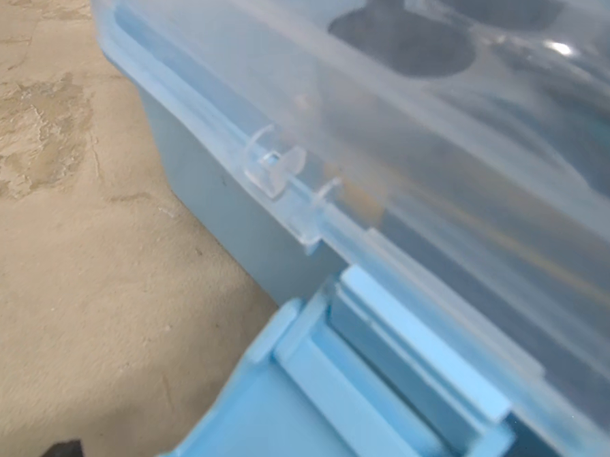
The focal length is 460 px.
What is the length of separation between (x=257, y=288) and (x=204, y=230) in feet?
0.106

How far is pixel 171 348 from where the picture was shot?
0.494ft

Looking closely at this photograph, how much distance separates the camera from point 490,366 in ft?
0.241

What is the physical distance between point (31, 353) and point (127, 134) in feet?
0.329

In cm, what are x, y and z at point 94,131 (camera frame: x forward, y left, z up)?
(20.9, 10.1, 4.3)

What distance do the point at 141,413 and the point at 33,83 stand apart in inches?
7.10

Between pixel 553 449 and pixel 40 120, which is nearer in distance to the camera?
pixel 553 449

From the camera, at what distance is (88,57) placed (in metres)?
0.241

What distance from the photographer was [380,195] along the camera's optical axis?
85 millimetres

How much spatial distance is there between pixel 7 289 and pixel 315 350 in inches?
5.26

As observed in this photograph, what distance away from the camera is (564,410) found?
0.069 m

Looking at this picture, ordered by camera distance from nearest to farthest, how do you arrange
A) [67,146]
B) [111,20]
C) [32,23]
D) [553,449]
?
1. [553,449]
2. [111,20]
3. [67,146]
4. [32,23]

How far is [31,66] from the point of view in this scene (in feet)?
0.777

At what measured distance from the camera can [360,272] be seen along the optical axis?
0.084 meters

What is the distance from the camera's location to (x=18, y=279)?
0.163 meters

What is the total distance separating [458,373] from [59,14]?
0.980 ft

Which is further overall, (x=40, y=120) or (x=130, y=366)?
(x=40, y=120)

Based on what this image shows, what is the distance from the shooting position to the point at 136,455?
13.2 centimetres

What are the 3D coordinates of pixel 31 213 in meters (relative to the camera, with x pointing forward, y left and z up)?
(0.180, 0.114, 0.006)

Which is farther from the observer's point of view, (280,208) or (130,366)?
(130,366)

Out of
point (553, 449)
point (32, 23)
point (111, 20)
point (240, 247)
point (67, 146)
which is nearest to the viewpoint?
point (553, 449)

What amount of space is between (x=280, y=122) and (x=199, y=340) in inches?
3.40

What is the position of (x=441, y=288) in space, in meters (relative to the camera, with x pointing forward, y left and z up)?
(0.078, -0.022, -0.009)
